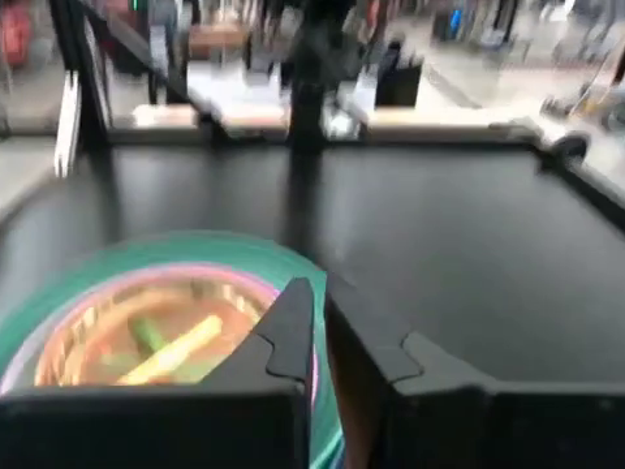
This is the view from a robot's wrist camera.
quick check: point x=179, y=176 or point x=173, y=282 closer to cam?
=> point x=173, y=282
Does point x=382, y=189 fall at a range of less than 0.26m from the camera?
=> nope
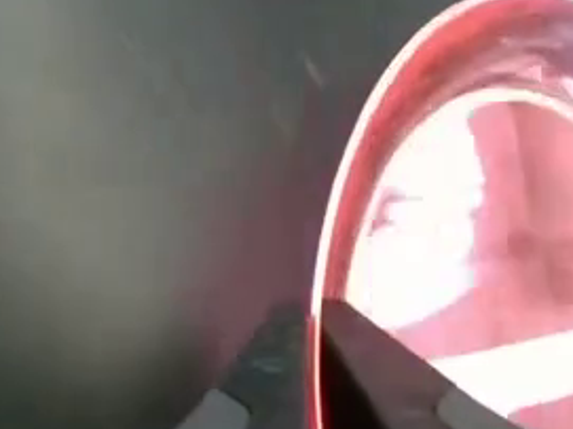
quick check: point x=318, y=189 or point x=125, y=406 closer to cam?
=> point x=125, y=406
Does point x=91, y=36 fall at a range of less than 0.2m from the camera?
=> yep
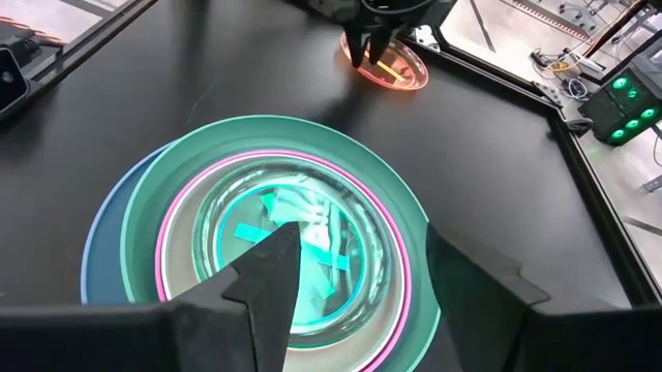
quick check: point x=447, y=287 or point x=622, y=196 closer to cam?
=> point x=447, y=287
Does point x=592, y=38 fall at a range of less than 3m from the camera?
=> nope
